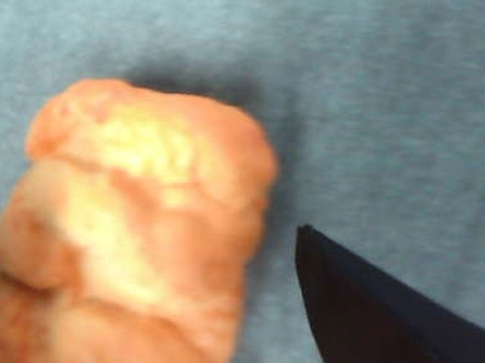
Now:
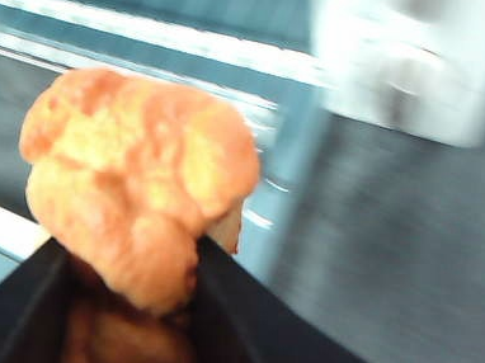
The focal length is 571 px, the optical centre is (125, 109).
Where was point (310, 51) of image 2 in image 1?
out of view
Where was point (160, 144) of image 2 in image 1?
moved
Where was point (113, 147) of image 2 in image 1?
moved
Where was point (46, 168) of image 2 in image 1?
moved
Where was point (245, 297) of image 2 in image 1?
on the gripper
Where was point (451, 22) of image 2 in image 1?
out of view
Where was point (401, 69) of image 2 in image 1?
out of view
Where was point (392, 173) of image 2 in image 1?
out of view
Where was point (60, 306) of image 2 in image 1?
on the gripper
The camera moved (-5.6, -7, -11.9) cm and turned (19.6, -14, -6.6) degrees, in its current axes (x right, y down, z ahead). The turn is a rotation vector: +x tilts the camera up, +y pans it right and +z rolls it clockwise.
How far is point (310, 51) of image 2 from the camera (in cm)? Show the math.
Match in image 1: out of view, so can't triangulate
Estimated depth ≈ 28.2 cm
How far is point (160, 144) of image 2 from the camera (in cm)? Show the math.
Match in image 1: it moved, so can't triangulate
Estimated depth ≈ 10.6 cm
